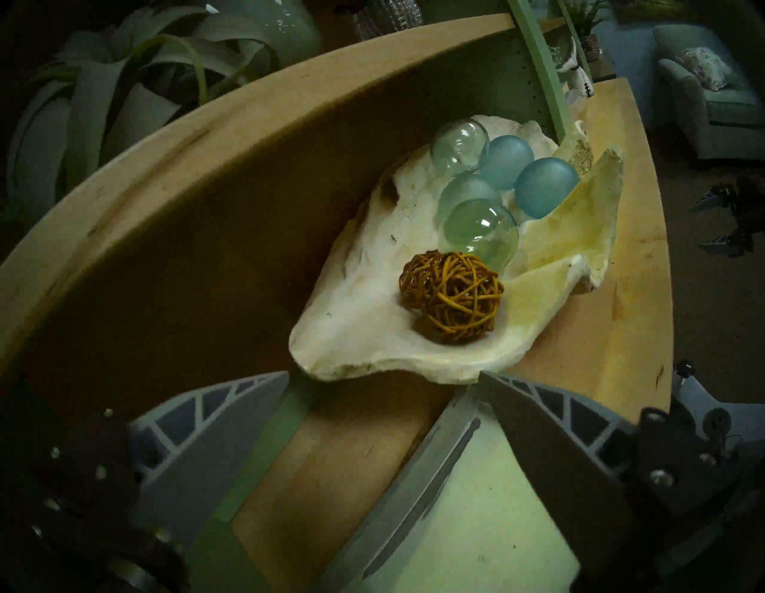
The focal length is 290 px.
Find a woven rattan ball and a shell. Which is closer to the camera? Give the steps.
Woven rattan ball: at (452, 287), depth ≈ 24.9 cm
Shell: at (354, 330), depth ≈ 31.2 cm
Compare the depths: 24.9 < 31.2
Answer: woven rattan ball
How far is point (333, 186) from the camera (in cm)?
49.9
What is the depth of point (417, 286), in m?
0.304
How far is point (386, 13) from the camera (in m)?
0.301
